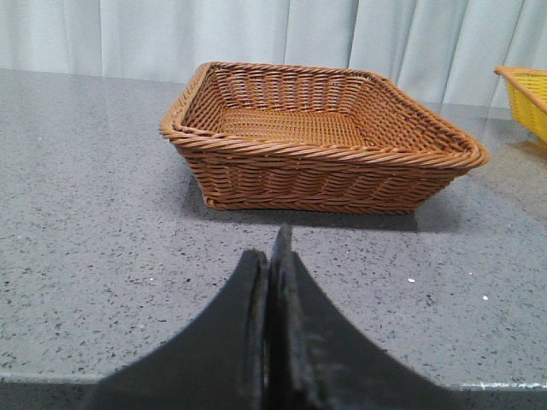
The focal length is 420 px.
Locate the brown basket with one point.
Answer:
[316,137]

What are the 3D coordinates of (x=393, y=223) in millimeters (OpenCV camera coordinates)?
(94, 30, 332)

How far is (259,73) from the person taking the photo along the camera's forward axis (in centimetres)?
57.4

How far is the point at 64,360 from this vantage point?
0.188m

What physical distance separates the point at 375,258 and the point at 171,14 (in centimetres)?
58.9

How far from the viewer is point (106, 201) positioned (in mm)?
326

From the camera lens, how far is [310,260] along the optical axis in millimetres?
274

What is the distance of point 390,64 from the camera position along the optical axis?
754mm

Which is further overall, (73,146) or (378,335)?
(73,146)

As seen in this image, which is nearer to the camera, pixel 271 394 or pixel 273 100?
pixel 271 394

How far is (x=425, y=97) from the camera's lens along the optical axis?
0.791 m

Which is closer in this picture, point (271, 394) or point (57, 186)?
point (271, 394)

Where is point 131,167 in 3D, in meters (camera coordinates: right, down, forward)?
(-0.132, -0.017, 0.388)

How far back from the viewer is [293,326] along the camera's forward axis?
7.8cm

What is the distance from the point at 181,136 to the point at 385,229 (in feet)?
0.548

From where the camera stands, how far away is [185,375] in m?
0.061

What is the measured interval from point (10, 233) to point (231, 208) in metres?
0.148

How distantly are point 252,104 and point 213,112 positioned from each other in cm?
10.9
